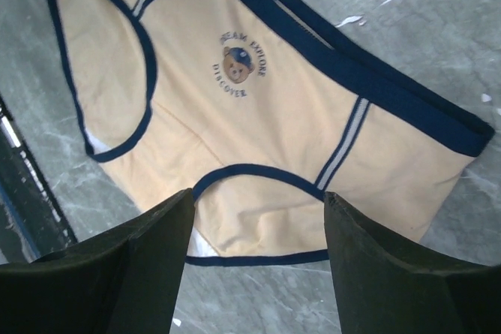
Query: Suppose a hand presses on the camera-view right side of the navy hem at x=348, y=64 and shoves it sideways; will the navy hem go away from the gripper or toward the gripper?
Result: Toward the gripper.
Query: If arms enter from the left and right edges of the photo and the nearer arm always does the grasp, should the right arm take the navy hem?
Result: Yes.
